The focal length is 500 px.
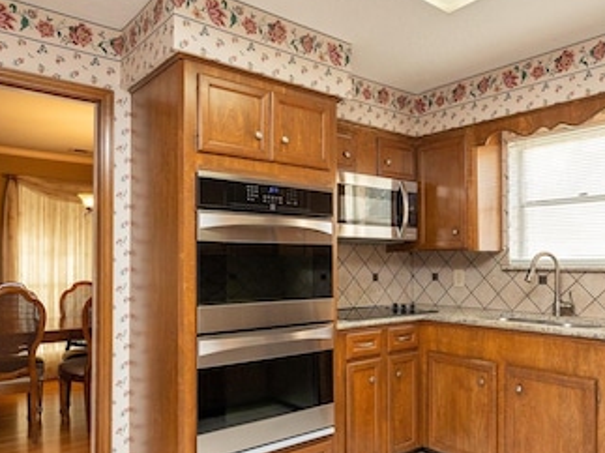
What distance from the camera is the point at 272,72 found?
2537mm

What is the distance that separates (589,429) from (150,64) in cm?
271

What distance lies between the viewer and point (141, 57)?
2.55 meters

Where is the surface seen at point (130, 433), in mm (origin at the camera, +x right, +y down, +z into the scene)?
(-892, 1087, 2626)

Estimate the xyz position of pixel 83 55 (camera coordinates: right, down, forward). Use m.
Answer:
(-1.10, -0.86, 2.66)

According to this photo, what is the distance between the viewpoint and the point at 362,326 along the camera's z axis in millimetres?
2827

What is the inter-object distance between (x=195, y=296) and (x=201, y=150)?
64cm

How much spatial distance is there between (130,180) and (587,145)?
270 cm

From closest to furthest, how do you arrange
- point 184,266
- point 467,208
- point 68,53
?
point 184,266
point 68,53
point 467,208

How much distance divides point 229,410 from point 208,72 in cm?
154

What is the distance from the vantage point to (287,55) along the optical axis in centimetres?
261

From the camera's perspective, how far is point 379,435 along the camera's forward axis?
288 centimetres

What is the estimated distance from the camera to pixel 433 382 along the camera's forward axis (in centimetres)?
303

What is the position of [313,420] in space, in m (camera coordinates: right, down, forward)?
(0.06, 1.01, 2.56)

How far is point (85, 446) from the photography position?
3.51 meters

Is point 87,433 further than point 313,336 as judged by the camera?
Yes

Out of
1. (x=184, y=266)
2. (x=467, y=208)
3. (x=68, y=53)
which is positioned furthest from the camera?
(x=467, y=208)

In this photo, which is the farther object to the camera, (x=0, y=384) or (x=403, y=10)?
(x=0, y=384)

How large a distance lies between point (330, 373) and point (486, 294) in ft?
4.50

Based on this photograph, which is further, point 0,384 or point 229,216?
point 0,384

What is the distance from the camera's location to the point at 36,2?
98.4 inches

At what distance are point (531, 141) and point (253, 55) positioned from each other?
1.97 metres

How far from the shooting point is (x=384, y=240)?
11.1ft
